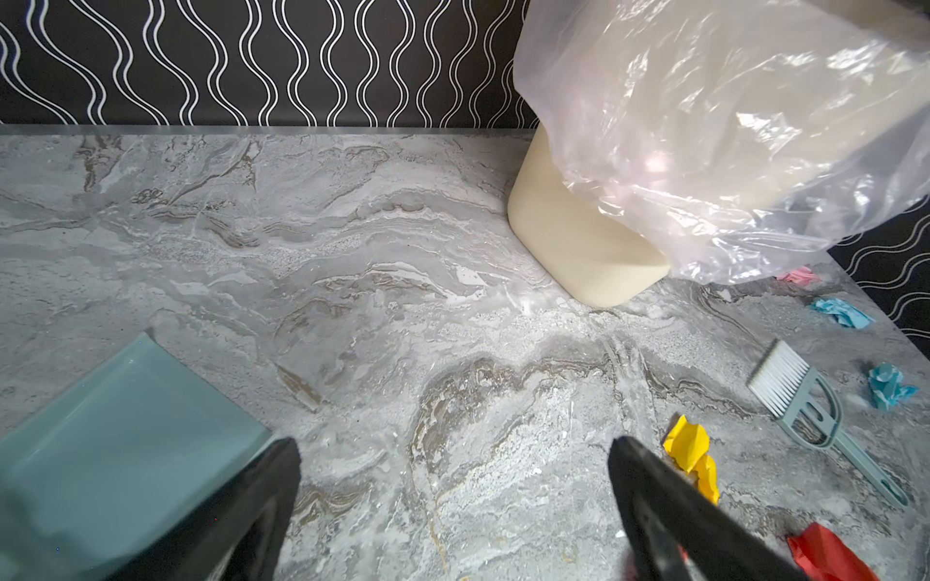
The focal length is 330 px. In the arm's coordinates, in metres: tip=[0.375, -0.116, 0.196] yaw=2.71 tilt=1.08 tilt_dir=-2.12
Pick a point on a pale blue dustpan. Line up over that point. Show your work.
Pale blue dustpan: at (140, 440)
Where the gripper would land: (401, 494)
Offset right in the picture ≈ -0.181 m
Offset up in the picture ≈ 0.029 m
Picture right, in the arm's axes = (cos(yaw), sin(yaw)) = (cos(2.71), sin(2.71)) = (-0.908, 0.418)
Picture up, in the arm's axes = (-sin(yaw), cos(yaw)) = (-0.418, -0.908)
Move = offset right × picture right + offset up × picture up = -0.181 × (-0.908, 0.418) + 0.029 × (-0.418, -0.908) = (0.152, -0.102) m
Goal = tip + move = (0.375, -0.116) + (0.152, -0.102) = (0.527, -0.218) m
Distance to move = √(0.152² + (-0.102)²) = 0.183 m
Lined up before moving (within 0.02 m)? 0.183 ≥ 0.02, so no
